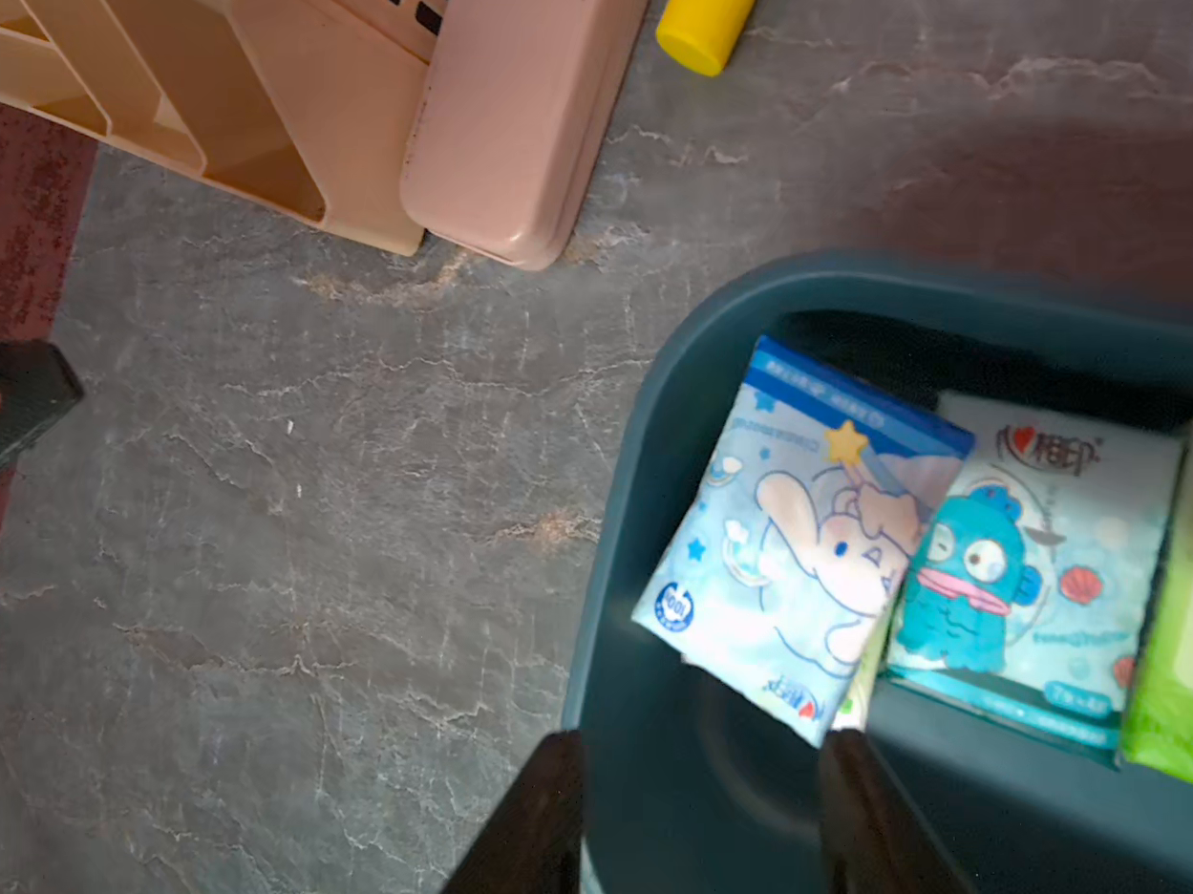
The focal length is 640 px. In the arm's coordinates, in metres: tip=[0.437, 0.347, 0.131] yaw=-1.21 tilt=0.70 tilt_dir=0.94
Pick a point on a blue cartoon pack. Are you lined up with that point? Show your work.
Blue cartoon pack: pixel (834, 466)
Where the gripper would land if it went straight down: (795, 676)
Gap right in the picture ≈ 0.009 m
Gap up in the picture ≈ 0.044 m
Picture right, in the arm's axes = (cos(yaw), sin(yaw)) = (cos(-1.21), sin(-1.21)) = (0.353, -0.936)
Picture up, in the arm's axes = (-sin(yaw), cos(yaw)) = (0.936, 0.353)
Move = gap right · picture right + gap up · picture up = 0.009 · (0.353, -0.936) + 0.044 · (0.936, 0.353) = (0.044, 0.007) m
New position = tip + move = (0.437, 0.347) + (0.044, 0.007) = (0.481, 0.354) m
Length of the move = √(0.044² + 0.007²) = 0.045 m
Lined up (within 0.02 m)? 0.045 ≥ 0.02, so no
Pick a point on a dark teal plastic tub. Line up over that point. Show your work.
Dark teal plastic tub: pixel (1165, 887)
Where the gripper would land if it went straight down: (795, 676)
Gap right in the picture ≈ 0.076 m
Gap up in the picture ≈ -0.052 m
Picture right, in the arm's axes = (cos(yaw), sin(yaw)) = (cos(-1.21), sin(-1.21)) = (0.353, -0.936)
Picture up, in the arm's axes = (-sin(yaw), cos(yaw)) = (0.936, 0.353)
Move = gap right · picture right + gap up · picture up = 0.076 · (0.353, -0.936) + (-0.052) · (0.936, 0.353) = (-0.022, -0.089) m
New position = tip + move = (0.437, 0.347) + (-0.022, -0.089) = (0.415, 0.258) m
Length of the move = √((-0.022)² + (-0.089)²) = 0.092 m
Already lined up (within 0.02 m)? 0.092 ≥ 0.02, so no
